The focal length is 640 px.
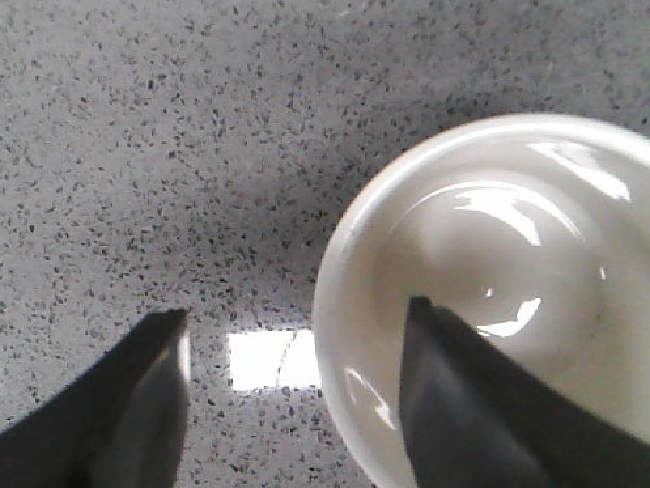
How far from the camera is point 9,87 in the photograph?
24.5 centimetres

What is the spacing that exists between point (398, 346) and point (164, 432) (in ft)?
0.43

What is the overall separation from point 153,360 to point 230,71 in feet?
0.53

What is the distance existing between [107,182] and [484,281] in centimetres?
14.3

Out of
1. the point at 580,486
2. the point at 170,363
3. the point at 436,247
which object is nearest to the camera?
the point at 580,486

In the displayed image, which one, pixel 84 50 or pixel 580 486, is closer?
pixel 580 486

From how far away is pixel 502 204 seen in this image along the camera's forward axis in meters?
0.22

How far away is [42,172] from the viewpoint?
9.61 inches

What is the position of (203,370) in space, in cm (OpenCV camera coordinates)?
(-4.5, 4.7, 23.9)

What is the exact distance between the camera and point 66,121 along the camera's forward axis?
0.24 metres

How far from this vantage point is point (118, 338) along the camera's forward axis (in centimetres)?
24.3

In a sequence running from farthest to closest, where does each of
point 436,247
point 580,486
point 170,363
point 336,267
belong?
1. point 436,247
2. point 336,267
3. point 170,363
4. point 580,486

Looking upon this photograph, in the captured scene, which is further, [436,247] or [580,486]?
[436,247]

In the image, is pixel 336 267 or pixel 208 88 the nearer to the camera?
pixel 336 267

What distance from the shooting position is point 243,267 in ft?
0.78

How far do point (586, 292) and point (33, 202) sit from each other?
20.4 centimetres

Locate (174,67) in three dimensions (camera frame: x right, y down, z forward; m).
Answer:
(-0.057, -0.067, 0.237)

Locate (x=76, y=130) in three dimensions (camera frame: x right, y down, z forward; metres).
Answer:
(-0.096, -0.044, 0.242)

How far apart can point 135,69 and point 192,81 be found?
2.3cm

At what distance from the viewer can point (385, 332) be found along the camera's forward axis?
0.22 m

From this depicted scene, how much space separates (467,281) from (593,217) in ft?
0.15

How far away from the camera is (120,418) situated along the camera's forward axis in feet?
0.27

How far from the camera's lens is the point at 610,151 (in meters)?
0.15
